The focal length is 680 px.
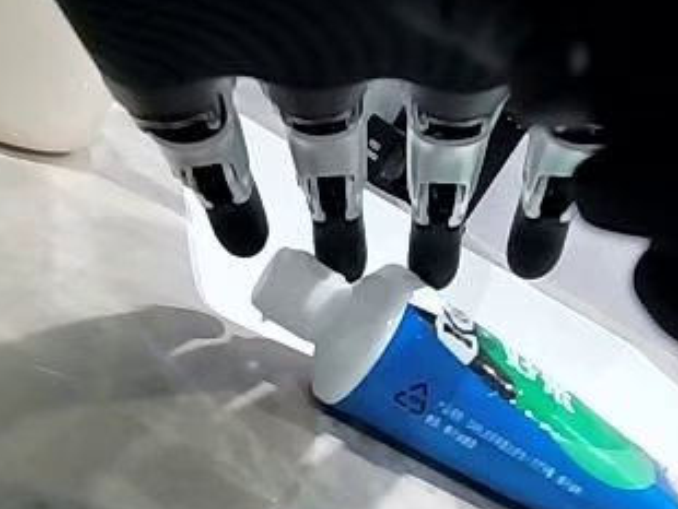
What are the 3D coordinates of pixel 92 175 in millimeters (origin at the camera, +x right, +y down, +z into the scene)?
(-77, -24, 232)

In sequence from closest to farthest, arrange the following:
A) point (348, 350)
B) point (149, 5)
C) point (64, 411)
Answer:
point (149, 5) < point (64, 411) < point (348, 350)

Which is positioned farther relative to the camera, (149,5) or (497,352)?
(497,352)

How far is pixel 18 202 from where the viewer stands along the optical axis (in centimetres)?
19.2

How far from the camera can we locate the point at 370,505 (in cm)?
15.6

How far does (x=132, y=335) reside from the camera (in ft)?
0.542

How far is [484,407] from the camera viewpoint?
183mm

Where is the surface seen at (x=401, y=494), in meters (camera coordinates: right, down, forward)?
(0.016, 0.061, 0.165)

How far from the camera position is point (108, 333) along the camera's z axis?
6.33 inches

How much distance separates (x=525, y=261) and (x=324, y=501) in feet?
0.257

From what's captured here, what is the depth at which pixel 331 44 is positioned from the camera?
0.290 feet

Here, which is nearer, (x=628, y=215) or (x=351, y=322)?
(x=628, y=215)

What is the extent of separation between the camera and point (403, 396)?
0.182 meters

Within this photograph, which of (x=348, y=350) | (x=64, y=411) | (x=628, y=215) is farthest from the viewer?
(x=348, y=350)

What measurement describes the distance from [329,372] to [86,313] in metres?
0.061

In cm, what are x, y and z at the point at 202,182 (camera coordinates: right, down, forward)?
(-2.8, -1.4, 15.1)

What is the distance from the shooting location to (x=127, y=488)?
0.126 m

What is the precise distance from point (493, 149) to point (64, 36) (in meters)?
0.415

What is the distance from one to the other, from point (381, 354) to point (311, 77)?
99 millimetres

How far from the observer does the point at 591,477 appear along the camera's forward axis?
0.629ft

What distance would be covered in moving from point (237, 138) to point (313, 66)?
0.055m

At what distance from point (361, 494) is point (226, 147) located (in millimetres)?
84

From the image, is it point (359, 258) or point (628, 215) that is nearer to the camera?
point (628, 215)
